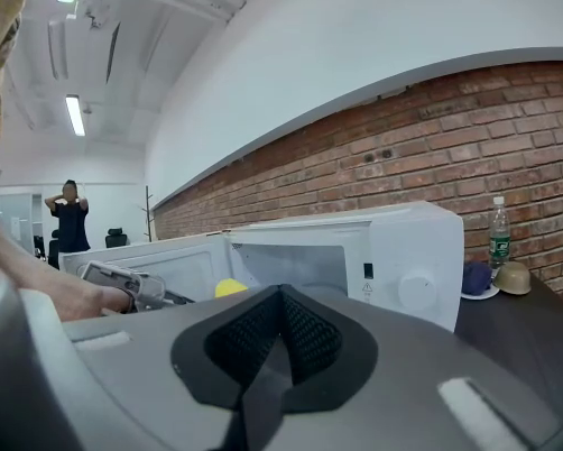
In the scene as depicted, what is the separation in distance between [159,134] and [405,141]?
316.1 cm

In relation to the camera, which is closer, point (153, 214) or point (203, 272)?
point (203, 272)

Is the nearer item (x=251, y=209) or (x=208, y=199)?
(x=251, y=209)

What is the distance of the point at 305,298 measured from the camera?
9.3cm

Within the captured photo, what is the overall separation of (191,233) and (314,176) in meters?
1.65

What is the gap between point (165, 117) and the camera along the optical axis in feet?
6.38

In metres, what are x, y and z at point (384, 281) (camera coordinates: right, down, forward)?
(0.117, 0.067, 0.177)

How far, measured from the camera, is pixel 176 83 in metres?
1.63

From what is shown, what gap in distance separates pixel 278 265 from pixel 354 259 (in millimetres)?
376

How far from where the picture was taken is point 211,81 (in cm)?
103.8

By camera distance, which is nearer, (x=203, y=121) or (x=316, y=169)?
(x=316, y=169)

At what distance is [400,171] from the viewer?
1.738ft

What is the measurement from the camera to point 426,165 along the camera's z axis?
468 millimetres

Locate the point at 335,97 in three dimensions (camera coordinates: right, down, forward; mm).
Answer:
(204, -471, 505)

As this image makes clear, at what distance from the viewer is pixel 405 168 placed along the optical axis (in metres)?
0.52

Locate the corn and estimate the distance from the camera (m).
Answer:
(229, 287), 0.291 m

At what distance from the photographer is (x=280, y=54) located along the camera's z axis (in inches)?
23.80

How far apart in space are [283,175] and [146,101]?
3.09 metres
